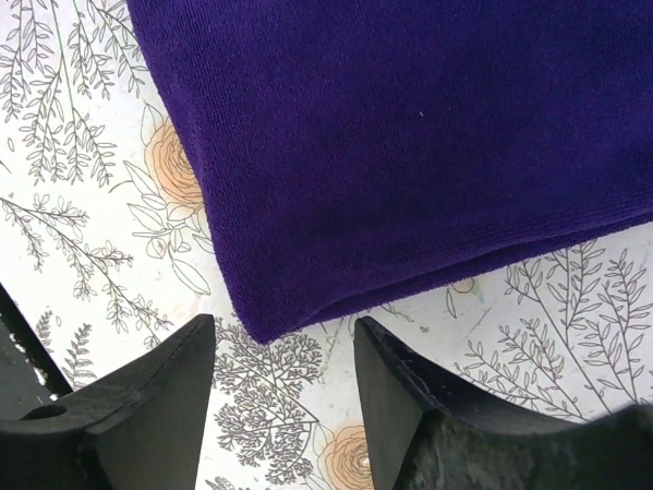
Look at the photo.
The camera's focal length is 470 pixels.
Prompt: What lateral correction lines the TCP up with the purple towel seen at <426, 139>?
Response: right by 4.9 cm

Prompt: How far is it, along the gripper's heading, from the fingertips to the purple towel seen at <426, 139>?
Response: 5.4 cm

